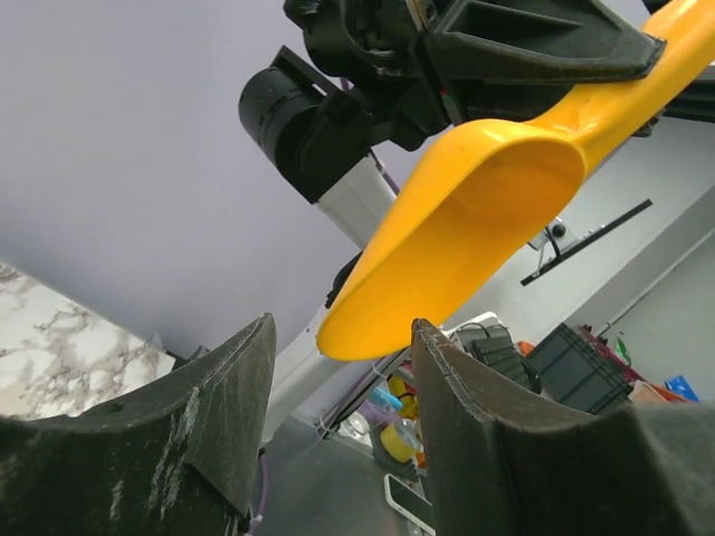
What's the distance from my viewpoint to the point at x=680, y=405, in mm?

34 mm.

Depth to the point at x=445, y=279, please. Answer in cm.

17.9 cm.

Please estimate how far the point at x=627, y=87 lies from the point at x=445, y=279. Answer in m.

0.093 m.

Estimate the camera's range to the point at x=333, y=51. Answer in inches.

10.6 in.

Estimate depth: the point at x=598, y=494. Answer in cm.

3.8 cm.

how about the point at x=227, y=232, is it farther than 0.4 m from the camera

Yes.

